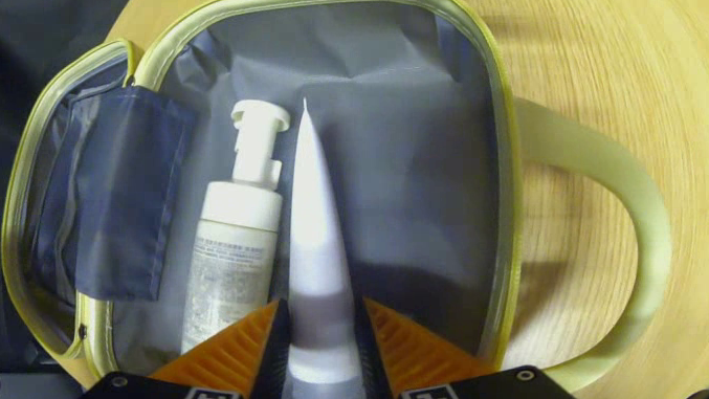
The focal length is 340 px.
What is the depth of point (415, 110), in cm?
18.1
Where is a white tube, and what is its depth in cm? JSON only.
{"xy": [315, 244], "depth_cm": 14.9}
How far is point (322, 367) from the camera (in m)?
0.12
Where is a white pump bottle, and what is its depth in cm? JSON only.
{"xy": [234, 244], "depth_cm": 16.0}
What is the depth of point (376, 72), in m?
0.19
